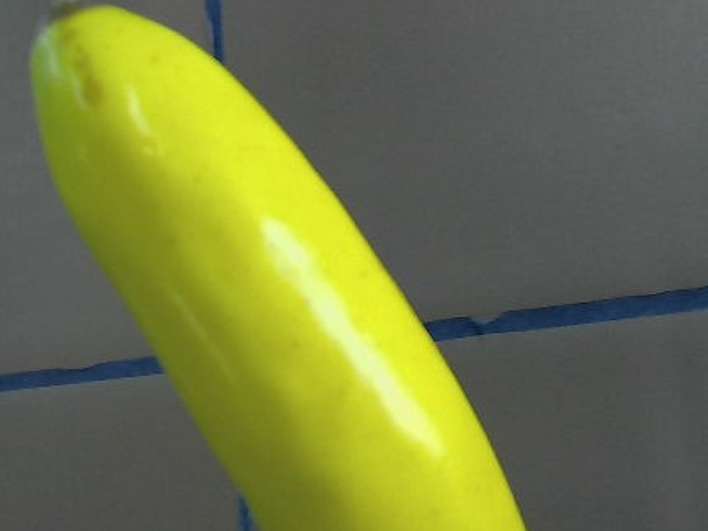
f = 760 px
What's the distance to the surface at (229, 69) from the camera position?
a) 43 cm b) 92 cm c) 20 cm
a
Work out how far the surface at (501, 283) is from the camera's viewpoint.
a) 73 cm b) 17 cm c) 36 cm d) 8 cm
c
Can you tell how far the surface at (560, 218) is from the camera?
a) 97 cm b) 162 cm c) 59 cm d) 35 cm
d
